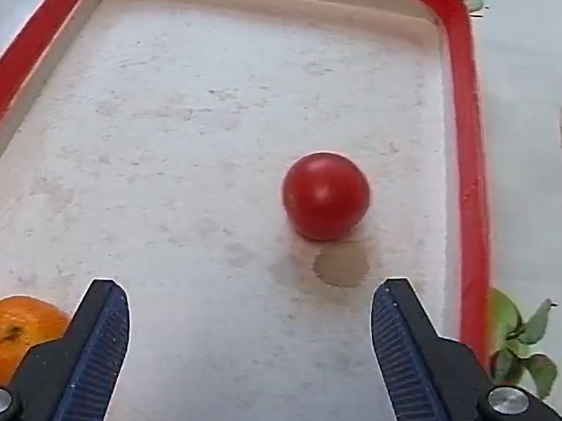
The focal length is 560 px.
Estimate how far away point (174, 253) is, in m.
0.203
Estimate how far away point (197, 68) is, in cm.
26.8
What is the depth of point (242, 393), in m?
0.170
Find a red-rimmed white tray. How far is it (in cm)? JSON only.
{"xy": [127, 144], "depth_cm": 23.7}
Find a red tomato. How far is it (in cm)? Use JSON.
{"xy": [324, 188], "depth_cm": 19.4}
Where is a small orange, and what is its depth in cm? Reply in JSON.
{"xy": [15, 324], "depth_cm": 15.1}
